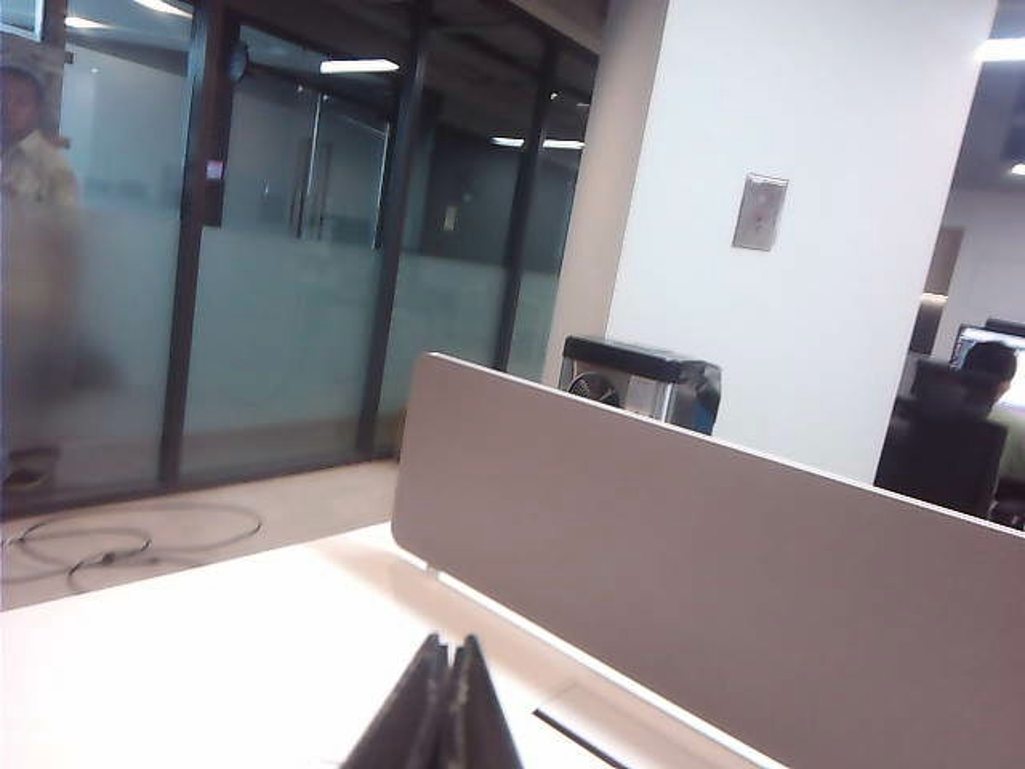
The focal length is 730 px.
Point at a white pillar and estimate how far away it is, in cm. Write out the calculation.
Pixel: (803, 209)
Endpoints: (637, 166), (934, 242)
Size in pixels = √((934 - 637)² + (242 - 166)²) = 307 px
True size ≈ 89.1 cm
Distance from the camera = focal length · true size / size in pixels = 730 · 89.1 / 307 = 211.9 cm
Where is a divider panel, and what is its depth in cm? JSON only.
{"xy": [723, 559], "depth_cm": 83.0}
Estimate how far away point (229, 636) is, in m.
0.906
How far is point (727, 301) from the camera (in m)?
2.197
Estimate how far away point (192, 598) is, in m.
0.982
